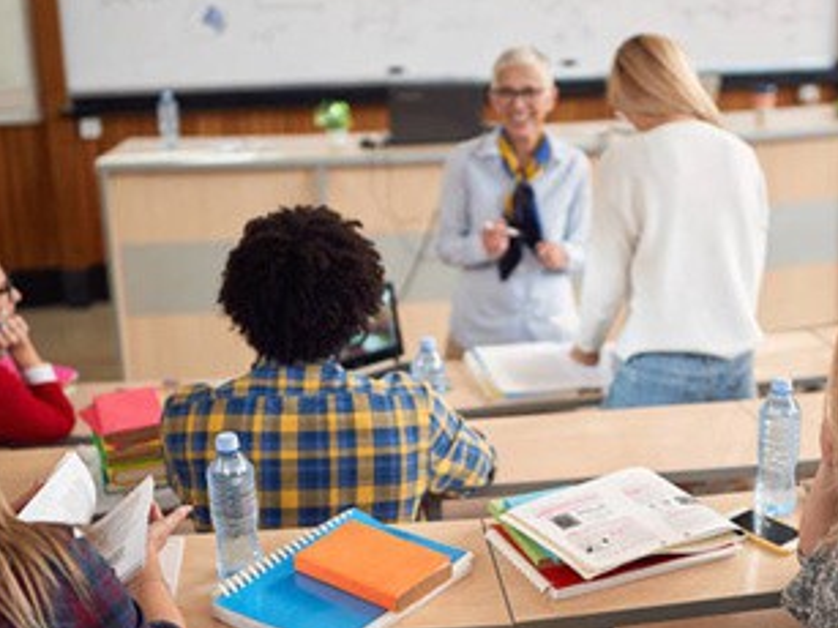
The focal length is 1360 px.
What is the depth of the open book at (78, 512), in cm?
222.9
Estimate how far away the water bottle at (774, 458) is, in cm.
282.6
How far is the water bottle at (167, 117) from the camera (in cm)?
570.7
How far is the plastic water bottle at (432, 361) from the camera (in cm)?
368.9
